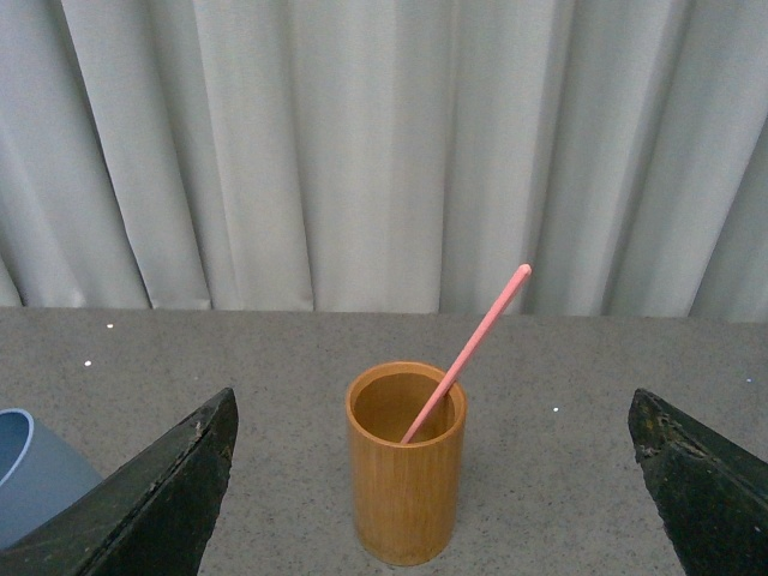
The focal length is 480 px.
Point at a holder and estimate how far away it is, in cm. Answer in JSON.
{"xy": [406, 466], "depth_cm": 29.6}
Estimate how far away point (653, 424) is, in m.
0.092
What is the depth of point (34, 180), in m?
0.560
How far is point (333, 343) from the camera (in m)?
0.583
